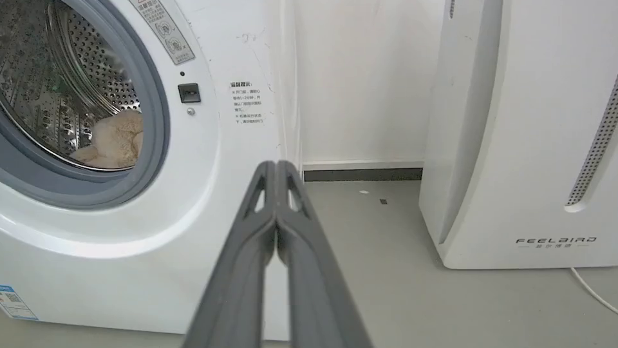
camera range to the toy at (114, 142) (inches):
22
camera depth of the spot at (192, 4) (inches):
11
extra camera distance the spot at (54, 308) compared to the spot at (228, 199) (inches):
7
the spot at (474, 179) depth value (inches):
23
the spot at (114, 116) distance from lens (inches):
23
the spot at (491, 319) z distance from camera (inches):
25
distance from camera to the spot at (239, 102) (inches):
13
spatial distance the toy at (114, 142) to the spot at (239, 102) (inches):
15
